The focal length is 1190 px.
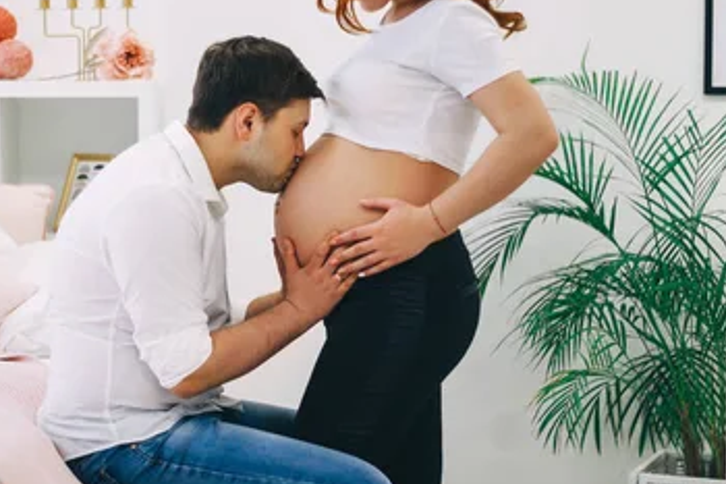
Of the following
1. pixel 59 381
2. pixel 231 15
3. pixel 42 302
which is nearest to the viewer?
pixel 59 381

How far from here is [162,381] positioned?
167cm

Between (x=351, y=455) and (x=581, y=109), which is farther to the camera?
(x=581, y=109)

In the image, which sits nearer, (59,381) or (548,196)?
(59,381)

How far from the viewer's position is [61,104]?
321 centimetres

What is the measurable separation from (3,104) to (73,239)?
1.36 meters

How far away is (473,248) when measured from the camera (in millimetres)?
3222

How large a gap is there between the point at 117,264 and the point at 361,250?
1.24ft

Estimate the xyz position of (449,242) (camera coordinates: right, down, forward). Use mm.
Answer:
(137, 0, 1928)

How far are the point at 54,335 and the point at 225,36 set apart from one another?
1.56m

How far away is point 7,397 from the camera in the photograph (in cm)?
203

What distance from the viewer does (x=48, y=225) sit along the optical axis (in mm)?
3168

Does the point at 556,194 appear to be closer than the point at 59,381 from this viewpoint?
No

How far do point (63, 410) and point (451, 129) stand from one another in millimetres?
747

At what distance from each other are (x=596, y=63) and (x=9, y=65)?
1.56 m

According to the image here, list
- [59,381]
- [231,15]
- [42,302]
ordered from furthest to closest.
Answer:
[231,15]
[42,302]
[59,381]

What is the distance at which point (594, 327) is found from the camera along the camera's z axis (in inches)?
119

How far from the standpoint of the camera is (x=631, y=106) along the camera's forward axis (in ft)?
10.2

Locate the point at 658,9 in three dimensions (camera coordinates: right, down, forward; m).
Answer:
(0.80, -0.63, 3.27)

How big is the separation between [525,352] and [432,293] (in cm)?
146

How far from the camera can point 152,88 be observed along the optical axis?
2.89 meters

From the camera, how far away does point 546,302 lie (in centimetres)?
311

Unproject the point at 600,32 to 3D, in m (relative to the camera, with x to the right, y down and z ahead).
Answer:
(0.64, -0.57, 3.26)
